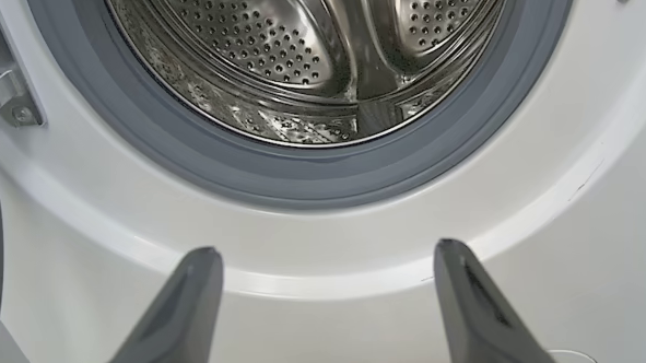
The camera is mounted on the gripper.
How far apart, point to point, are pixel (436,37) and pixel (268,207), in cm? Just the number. 37.4
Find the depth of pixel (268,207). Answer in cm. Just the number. 39.7
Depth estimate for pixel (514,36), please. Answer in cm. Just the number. 31.9
